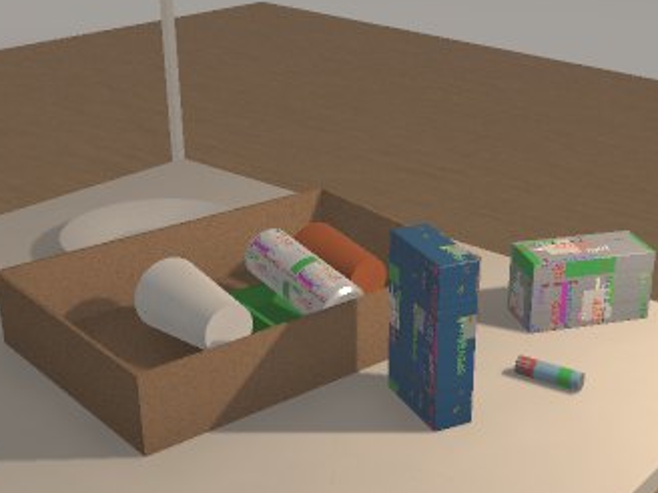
Prompt: What's the spatial distance between the spot at pixel column 137, row 219 and the battery @ column 550, row 373?
Response: 23.2 inches

Prompt: Please determine how far apart the cup @ column 189, row 305 and the spot at pixel column 566, row 307 are.
Response: 14.7 inches

Prompt: is the camera less than 20 inches away from the cup @ column 189, row 305
Answer yes or no.
Response: No

Prompt: Find the depth of the box @ column 432, row 325.
Response: 36.0 inches

Prompt: Tell me how far into the scene the battery @ column 550, row 373 sits, measured from the camera.
Response: 39.7 inches

Prompt: Compute the depth of the spot at pixel column 482, row 295 in camera coordinates.
Response: 47.2 inches

Prompt: At what distance from the camera does the spot at pixel column 137, row 219 appear?
Response: 54.4 inches

Prompt: Quick sanity check: the spot at pixel column 566, row 307 more than 20 inches out from the camera? Answer yes or no.
Response: Yes

